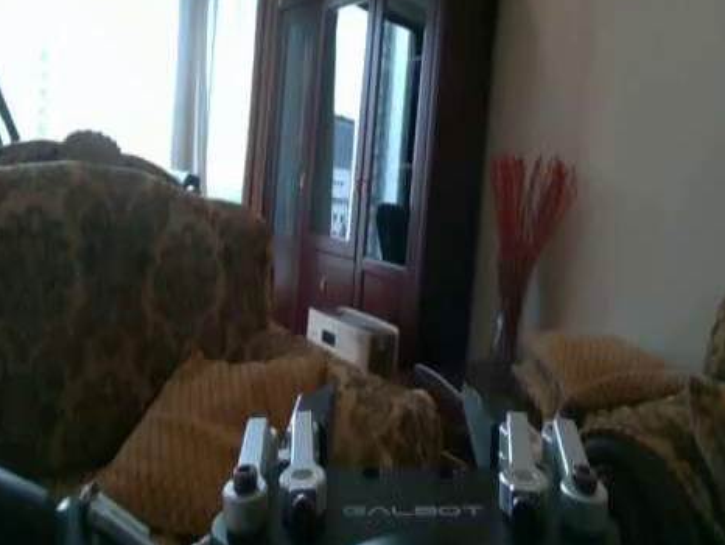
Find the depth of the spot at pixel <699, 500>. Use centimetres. 108 cm.
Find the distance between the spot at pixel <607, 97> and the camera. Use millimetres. 2038 mm.
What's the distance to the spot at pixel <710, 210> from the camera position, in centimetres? 176 cm.
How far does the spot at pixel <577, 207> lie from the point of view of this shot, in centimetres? 213 cm.
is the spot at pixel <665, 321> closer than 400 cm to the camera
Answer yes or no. Yes.
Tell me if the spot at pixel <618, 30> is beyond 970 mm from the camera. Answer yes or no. Yes.
